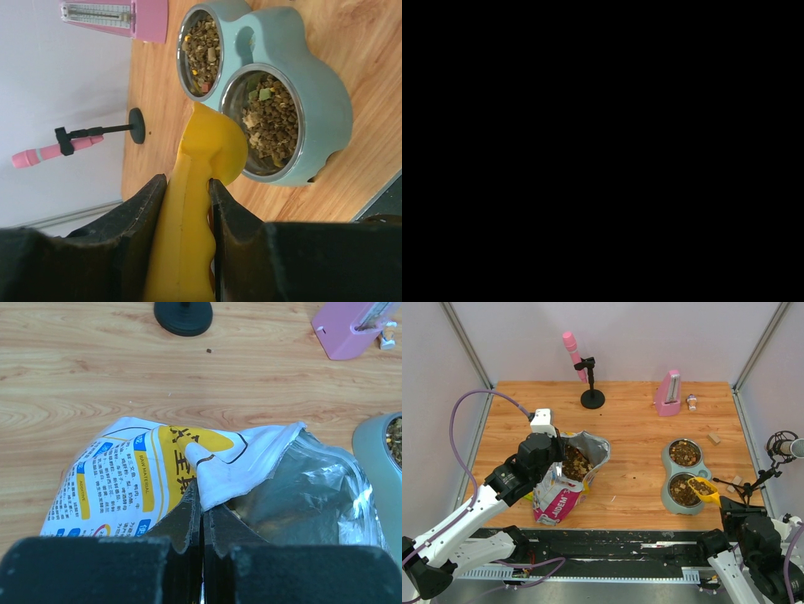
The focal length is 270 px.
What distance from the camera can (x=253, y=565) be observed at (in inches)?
1.32

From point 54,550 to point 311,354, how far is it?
1.977 ft

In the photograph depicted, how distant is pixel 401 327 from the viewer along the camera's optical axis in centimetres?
63.1

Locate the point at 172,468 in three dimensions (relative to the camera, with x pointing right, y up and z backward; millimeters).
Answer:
(-17, -9, -162)

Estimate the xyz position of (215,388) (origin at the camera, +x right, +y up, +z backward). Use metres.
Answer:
(0.025, 0.111, -0.472)

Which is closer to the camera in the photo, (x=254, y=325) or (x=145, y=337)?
(x=145, y=337)

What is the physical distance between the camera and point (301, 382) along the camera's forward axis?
51.4 centimetres

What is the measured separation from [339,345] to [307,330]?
80 mm

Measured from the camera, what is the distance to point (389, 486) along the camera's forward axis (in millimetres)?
434

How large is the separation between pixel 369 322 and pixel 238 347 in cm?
24.6

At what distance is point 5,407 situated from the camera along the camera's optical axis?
1.285ft

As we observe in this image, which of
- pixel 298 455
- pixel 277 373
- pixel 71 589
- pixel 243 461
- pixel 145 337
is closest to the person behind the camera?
pixel 71 589

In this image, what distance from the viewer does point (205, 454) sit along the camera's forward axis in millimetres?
146

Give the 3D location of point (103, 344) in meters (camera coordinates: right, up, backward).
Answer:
(-0.164, 0.183, -0.457)

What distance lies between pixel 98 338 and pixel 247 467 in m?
0.426

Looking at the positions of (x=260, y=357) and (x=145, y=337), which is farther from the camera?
(x=260, y=357)

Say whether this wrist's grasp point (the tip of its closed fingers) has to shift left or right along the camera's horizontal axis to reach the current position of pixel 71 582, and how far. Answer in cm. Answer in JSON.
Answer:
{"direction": "left", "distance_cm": 1.6}

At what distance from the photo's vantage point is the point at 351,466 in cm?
17.1

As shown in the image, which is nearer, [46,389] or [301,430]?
[301,430]

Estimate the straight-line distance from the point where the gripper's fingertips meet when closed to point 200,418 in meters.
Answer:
0.307

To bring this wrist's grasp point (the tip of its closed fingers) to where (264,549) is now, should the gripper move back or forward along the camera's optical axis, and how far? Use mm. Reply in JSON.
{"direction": "back", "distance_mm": 115}

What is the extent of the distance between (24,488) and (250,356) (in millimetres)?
426

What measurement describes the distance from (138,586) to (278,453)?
12.4 centimetres

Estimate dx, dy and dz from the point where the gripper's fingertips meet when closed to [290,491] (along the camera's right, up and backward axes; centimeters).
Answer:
(5.6, -0.5, -2.4)

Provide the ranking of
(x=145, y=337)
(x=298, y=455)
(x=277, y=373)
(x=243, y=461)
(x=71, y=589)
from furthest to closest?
(x=277, y=373)
(x=145, y=337)
(x=298, y=455)
(x=243, y=461)
(x=71, y=589)

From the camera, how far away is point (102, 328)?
0.468 metres

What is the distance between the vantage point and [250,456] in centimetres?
14.7
